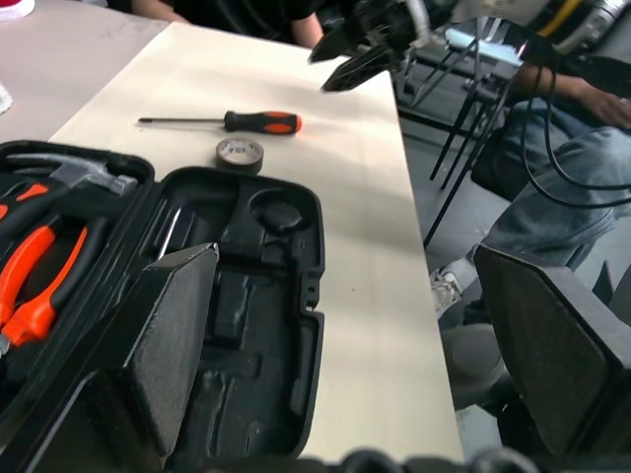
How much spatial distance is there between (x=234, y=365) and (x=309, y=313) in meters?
0.059

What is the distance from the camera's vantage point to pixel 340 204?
393 millimetres

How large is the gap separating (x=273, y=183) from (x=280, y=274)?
0.097 metres

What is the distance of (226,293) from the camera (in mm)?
270

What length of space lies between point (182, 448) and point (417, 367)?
16.3 cm

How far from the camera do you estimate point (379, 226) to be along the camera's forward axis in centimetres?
38.3

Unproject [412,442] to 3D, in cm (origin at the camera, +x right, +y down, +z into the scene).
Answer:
(6.1, 12.7, 24.1)

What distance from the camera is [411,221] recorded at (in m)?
0.398

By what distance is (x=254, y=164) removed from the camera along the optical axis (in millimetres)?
390

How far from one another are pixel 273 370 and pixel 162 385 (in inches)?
7.19

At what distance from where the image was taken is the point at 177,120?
0.426 m

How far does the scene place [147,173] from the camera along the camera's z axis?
0.334m

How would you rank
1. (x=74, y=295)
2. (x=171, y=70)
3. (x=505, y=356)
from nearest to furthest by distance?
(x=505, y=356)
(x=74, y=295)
(x=171, y=70)

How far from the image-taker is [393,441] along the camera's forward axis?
24.0cm

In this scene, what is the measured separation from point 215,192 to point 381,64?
20.1 centimetres

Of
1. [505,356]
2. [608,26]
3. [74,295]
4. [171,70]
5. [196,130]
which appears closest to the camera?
[505,356]

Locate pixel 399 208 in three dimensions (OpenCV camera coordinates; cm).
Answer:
(8.9, -3.2, 41.0)

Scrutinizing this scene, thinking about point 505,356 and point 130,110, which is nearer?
point 505,356

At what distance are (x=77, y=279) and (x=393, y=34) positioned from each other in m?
0.315

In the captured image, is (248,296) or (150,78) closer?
(248,296)

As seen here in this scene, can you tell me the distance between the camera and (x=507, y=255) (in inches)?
3.38

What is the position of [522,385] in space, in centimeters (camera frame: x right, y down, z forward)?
(4.3, 3.1, 8.1)

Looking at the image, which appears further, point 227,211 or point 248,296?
point 227,211
